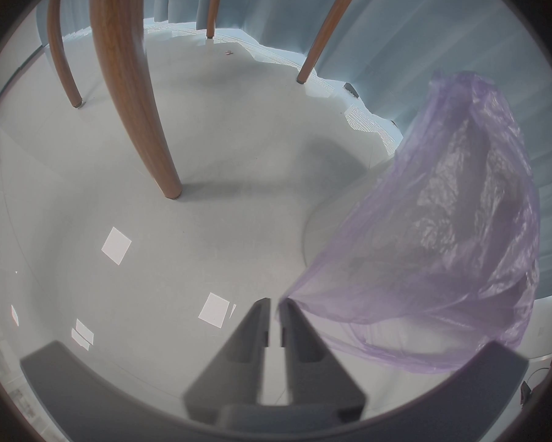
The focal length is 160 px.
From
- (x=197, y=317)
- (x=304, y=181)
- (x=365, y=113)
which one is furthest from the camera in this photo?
(x=365, y=113)

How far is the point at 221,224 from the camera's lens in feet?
0.699

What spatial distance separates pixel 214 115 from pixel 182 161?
0.362 feet

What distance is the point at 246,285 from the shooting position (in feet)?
0.692

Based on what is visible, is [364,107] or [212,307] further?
[364,107]

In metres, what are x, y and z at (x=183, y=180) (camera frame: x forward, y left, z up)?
(0.206, 0.135, 0.059)

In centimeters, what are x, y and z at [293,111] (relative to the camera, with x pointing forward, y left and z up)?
(30.5, -4.0, 24.1)

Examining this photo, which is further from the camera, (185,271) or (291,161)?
(291,161)

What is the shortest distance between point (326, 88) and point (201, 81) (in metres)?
0.353

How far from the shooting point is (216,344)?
0.181 metres

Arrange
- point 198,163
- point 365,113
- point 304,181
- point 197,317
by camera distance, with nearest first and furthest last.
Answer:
point 197,317 < point 198,163 < point 304,181 < point 365,113

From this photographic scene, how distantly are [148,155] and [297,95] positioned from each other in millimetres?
373

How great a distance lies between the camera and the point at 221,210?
0.217 meters

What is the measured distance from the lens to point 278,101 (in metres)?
0.299

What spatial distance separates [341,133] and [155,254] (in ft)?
1.458

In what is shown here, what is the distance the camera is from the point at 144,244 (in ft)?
0.570

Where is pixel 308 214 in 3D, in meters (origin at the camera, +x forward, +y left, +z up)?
(0.261, -0.055, 0.010)

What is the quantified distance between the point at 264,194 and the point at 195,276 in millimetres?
155

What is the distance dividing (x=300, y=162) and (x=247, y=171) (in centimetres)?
10.2

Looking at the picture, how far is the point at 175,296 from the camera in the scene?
17.6cm

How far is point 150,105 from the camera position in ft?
0.243

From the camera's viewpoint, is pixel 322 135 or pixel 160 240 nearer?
pixel 160 240

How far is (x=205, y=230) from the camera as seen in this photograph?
205mm
